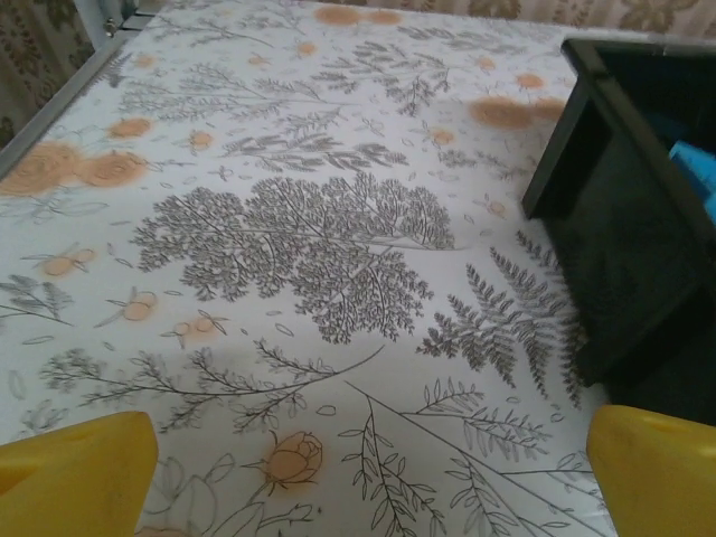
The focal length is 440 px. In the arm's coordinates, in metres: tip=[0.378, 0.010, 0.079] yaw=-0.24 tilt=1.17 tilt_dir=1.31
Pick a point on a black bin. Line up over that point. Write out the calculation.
Black bin: pixel (630, 226)
Where the gripper would land: (359, 503)
Gap right in the image ≈ 0.099 m
Gap up in the image ≈ 0.081 m
Image right, in the arm's axes = (cos(yaw), sin(yaw)) = (cos(-0.24), sin(-0.24)) = (0.971, -0.238)
Image up, in the arm's axes = (-sin(yaw), cos(yaw)) = (0.238, 0.971)
Move = gap right * image right + gap up * image up = 0.099 * (0.971, -0.238) + 0.081 * (0.238, 0.971) = (0.115, 0.055) m
New position = tip + move = (0.378, 0.010) + (0.115, 0.055) = (0.493, 0.065) m
Distance to move = sqrt(0.115^2 + 0.055^2) = 0.127 m
Already lined up (within 0.02 m)? 0.127 >= 0.02, so no
